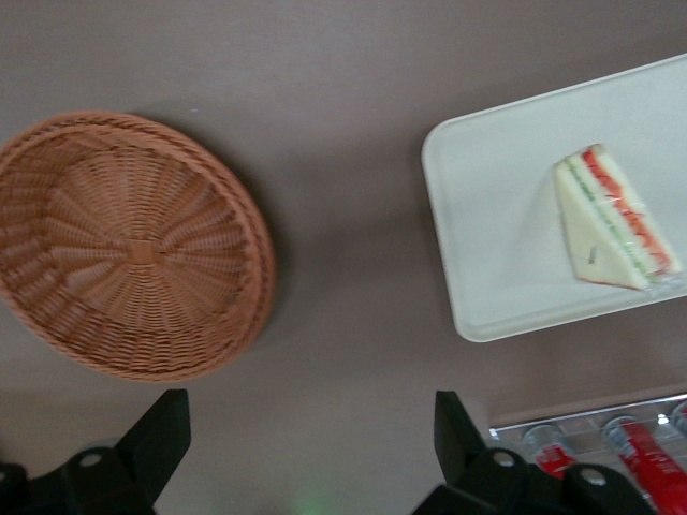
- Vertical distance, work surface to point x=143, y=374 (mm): 51
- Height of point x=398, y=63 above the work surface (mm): 0
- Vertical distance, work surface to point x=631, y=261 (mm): 96
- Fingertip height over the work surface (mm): 307
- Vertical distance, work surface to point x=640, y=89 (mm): 0
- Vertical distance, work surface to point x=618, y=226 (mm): 72
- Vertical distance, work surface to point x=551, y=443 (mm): 36
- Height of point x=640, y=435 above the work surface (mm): 35
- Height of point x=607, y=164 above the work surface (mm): 21
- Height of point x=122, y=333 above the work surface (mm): 20
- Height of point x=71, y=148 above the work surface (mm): 33
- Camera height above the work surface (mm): 436
